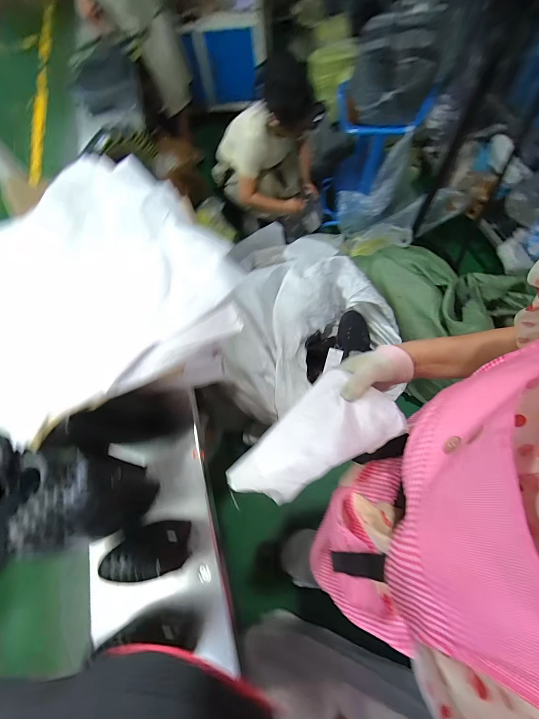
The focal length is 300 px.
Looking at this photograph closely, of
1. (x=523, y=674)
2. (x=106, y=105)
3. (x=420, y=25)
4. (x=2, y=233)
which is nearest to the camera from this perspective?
(x=523, y=674)

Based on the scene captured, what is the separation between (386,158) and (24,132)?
5.815 feet

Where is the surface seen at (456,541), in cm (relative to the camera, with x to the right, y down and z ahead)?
(12.9, 12.5, 20.4)

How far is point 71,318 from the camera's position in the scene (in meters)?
0.486

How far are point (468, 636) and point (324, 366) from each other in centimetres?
88.7

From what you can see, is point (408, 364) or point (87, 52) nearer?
point (408, 364)

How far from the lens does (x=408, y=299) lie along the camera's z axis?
3.784ft

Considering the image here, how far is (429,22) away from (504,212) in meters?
0.818

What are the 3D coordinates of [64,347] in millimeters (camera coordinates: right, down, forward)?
(-326, -19, 471)

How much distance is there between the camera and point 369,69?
953 mm

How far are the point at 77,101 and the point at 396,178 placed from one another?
1.404m

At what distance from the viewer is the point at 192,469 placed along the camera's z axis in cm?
64.5

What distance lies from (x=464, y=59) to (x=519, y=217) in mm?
648

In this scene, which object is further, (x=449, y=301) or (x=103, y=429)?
(x=449, y=301)

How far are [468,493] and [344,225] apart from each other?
5.004ft

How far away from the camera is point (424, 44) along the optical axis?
91.3 cm

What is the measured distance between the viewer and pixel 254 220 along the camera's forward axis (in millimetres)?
1615

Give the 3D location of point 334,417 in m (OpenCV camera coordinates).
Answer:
(0.080, 0.071, 0.364)

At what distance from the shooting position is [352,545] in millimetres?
469

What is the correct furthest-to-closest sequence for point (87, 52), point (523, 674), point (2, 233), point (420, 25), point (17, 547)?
point (87, 52) → point (420, 25) → point (2, 233) → point (17, 547) → point (523, 674)

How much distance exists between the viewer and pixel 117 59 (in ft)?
3.490

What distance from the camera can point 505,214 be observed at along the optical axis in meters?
1.351

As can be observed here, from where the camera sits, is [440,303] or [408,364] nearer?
[408,364]
